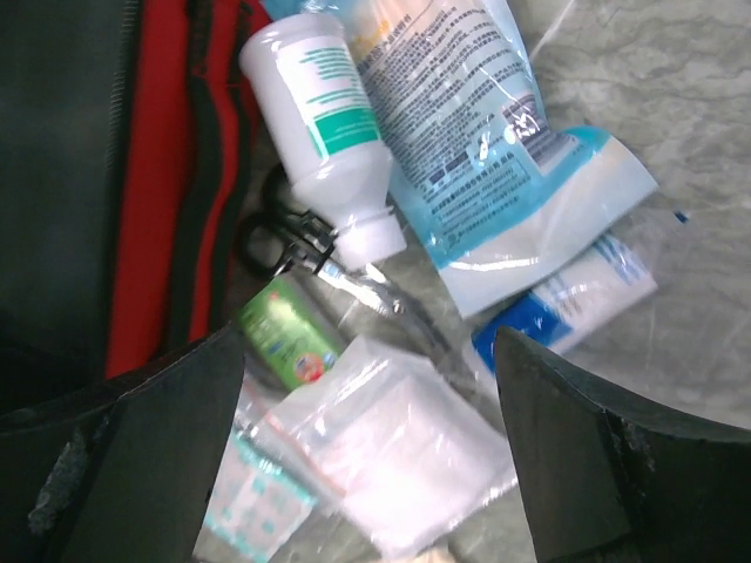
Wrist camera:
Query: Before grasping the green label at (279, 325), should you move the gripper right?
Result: No.
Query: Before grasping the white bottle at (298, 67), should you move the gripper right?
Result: No.
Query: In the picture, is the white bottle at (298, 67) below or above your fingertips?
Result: Above.
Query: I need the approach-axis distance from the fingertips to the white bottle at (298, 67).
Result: Approx. 93mm.
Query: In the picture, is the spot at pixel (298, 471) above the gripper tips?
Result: No.
